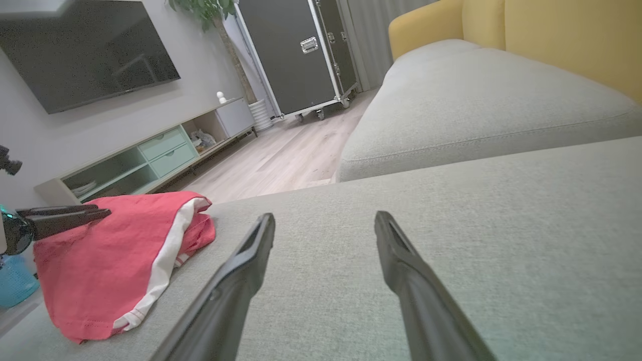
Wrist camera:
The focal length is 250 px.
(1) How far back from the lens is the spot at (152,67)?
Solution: Close to 7.3 feet.
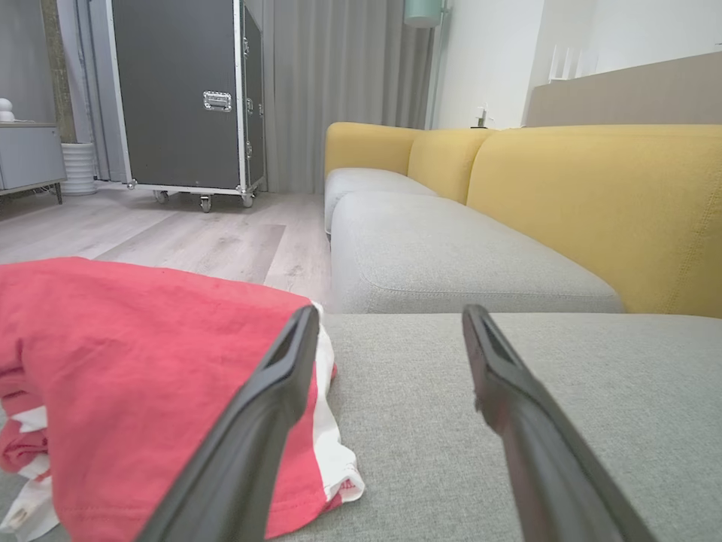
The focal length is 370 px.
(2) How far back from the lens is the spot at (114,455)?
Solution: Close to 0.6 feet.
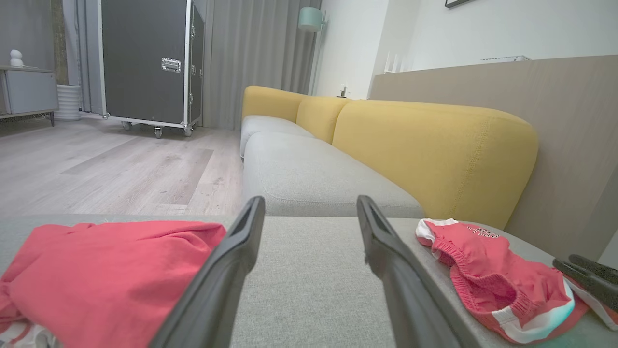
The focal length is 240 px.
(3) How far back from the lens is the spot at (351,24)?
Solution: Close to 7.5 feet.
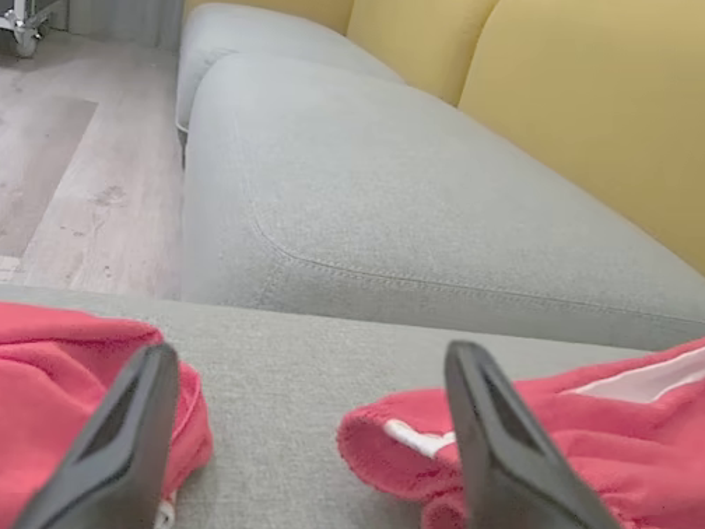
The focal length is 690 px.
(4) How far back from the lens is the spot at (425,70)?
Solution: Close to 6.0 feet.
